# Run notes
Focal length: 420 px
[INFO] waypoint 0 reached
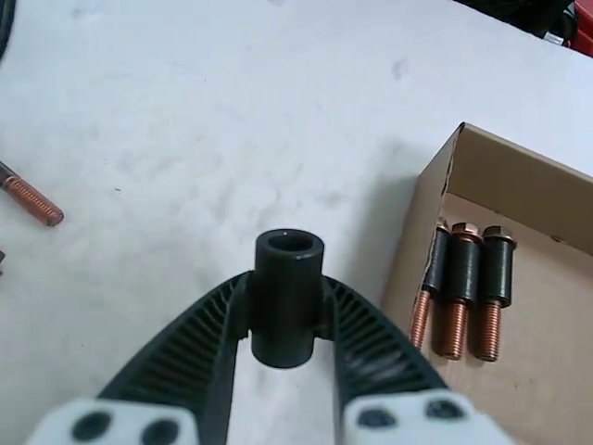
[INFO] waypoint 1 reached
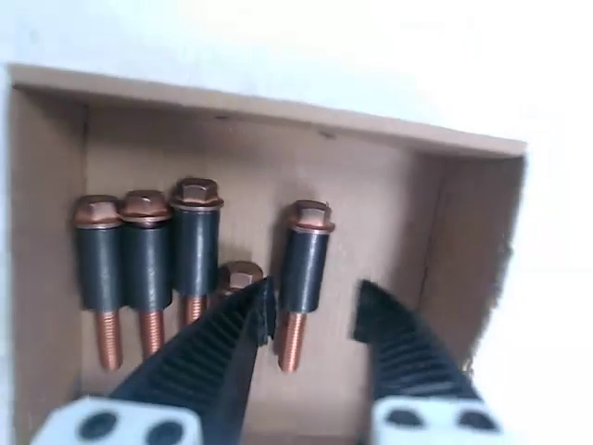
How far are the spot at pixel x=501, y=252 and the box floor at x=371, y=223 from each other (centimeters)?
Approximately 5.3cm
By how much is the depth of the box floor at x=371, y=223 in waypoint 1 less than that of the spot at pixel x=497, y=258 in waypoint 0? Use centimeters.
4.3cm
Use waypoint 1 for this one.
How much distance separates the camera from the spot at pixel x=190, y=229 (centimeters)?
Approximately 15.7cm
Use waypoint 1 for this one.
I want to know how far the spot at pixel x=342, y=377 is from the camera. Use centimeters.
Approximately 19.5cm
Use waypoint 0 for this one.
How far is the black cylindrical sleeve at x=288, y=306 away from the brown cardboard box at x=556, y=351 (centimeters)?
Approximately 17.9cm
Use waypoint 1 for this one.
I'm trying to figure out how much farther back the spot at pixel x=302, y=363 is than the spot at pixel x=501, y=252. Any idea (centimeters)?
Approximately 5.1cm
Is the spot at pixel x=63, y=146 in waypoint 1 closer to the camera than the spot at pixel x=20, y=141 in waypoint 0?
Yes
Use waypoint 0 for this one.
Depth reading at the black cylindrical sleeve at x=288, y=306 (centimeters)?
Approximately 12.0cm
